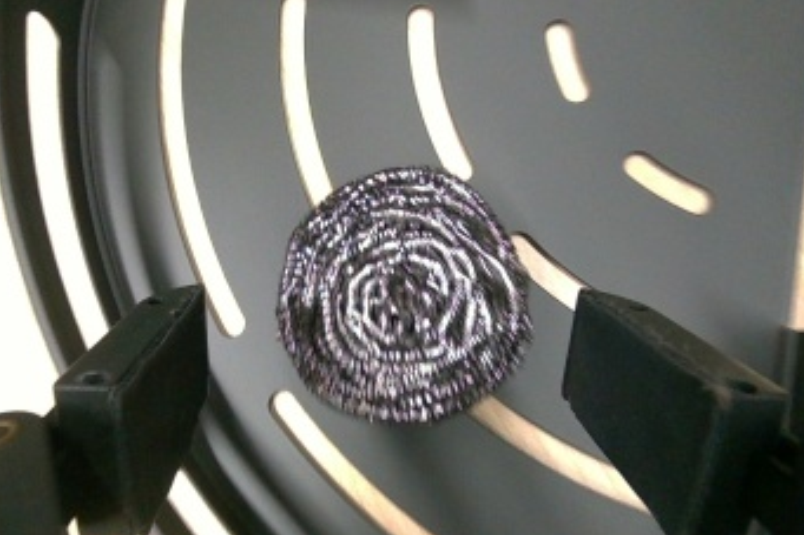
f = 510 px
Please tell me the depth of the round steel-wool scourer as seen from the camera. (in cm) No need to be exact.
=> Approx. 11 cm
To pick up the round steel-wool scourer, how wide is it across? (in cm) No need to be exact.
=> Approx. 5 cm
